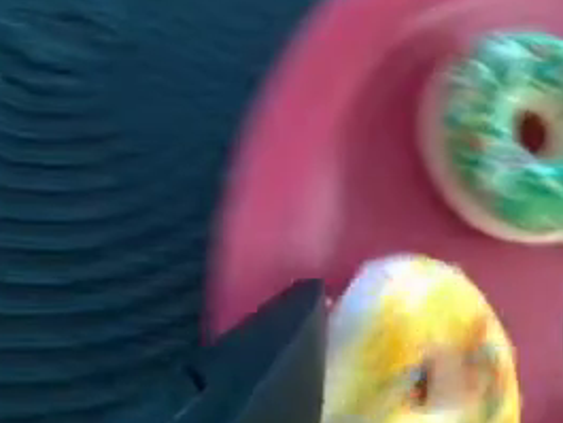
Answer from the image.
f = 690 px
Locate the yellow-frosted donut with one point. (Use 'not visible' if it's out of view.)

(x=421, y=377)

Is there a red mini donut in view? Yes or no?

no

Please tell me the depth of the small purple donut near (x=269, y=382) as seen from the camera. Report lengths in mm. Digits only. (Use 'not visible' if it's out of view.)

not visible

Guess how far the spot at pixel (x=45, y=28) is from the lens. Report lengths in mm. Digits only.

137

